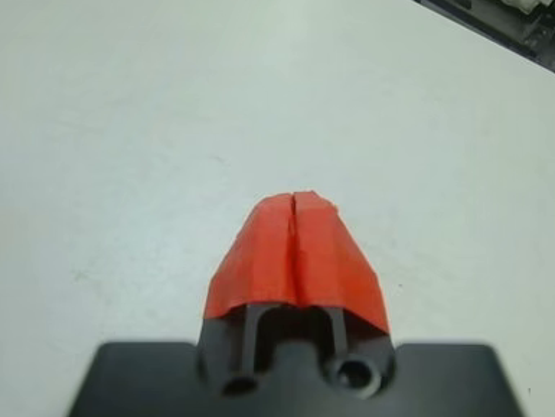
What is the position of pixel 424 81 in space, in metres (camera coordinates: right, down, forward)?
(0.131, -0.112, 0.387)

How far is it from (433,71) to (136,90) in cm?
27.2

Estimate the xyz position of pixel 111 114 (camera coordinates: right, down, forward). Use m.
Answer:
(-0.095, -0.053, 0.255)

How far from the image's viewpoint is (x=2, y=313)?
0.162 meters

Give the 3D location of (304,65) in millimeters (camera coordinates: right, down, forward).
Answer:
(22, -113, 352)

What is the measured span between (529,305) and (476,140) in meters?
0.153

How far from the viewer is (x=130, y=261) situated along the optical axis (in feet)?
0.626

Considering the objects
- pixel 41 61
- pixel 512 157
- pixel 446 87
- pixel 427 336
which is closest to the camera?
pixel 427 336

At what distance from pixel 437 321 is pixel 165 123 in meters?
0.188

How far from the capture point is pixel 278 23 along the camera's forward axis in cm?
39.0

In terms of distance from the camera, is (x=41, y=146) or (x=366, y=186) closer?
(x=41, y=146)

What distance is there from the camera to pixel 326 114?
31.1 centimetres

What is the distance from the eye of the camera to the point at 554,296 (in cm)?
24.1

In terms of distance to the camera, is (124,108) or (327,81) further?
(327,81)

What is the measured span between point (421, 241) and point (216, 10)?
262mm

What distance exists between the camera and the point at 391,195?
0.267 metres

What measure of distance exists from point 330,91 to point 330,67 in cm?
3.8

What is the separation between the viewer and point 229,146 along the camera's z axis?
0.858 ft

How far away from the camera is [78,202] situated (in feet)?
0.678

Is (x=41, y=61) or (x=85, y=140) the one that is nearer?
(x=85, y=140)

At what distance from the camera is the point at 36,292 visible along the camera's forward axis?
0.172 m

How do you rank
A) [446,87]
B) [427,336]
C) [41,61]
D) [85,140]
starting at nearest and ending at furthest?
[427,336] < [85,140] < [41,61] < [446,87]

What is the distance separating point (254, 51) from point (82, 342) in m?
0.258
